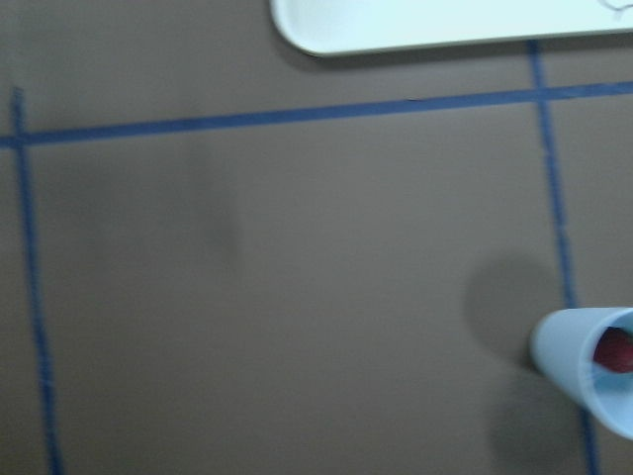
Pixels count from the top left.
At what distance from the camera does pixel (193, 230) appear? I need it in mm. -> approximately 339 mm
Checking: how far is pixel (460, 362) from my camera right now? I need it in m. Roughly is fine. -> approximately 0.34 m
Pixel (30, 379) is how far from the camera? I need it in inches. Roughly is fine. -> approximately 13 in
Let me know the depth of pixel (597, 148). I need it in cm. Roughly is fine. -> approximately 35 cm
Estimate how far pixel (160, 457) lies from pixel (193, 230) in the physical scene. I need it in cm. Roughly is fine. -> approximately 17 cm
